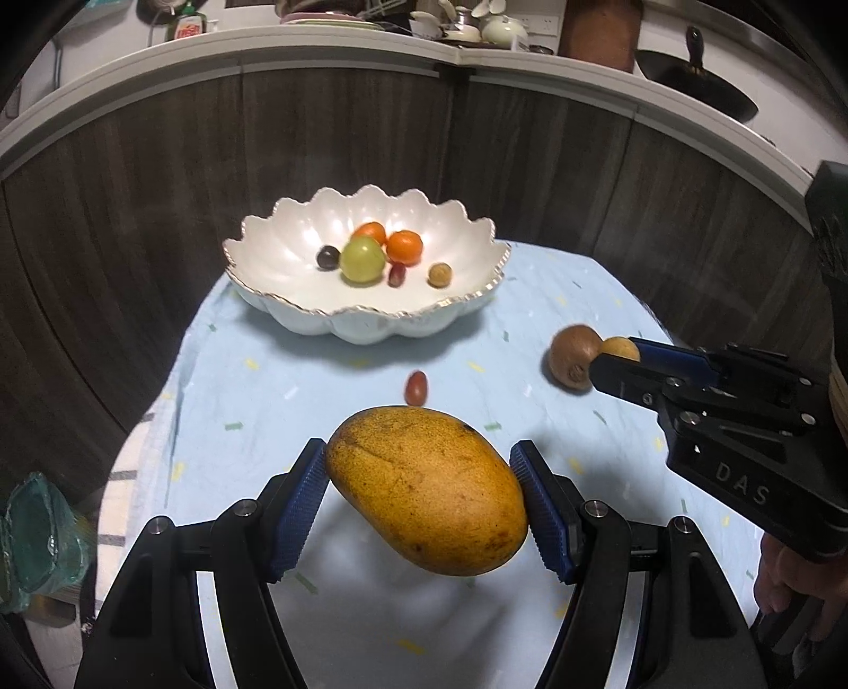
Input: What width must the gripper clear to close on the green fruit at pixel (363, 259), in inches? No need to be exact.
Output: ~2in.
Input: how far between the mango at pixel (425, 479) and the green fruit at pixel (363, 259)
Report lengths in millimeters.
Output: ~261mm.
